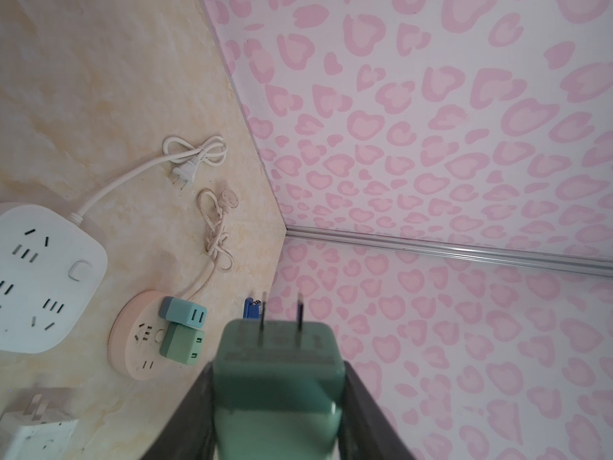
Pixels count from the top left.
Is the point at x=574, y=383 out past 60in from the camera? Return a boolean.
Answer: False
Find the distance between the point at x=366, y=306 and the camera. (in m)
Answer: 0.795m
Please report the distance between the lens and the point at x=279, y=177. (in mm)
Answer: 727mm
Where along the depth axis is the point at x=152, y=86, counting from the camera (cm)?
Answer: 30.2cm
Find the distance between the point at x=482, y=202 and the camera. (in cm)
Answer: 66.6cm
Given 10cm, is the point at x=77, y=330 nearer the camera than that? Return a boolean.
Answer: False
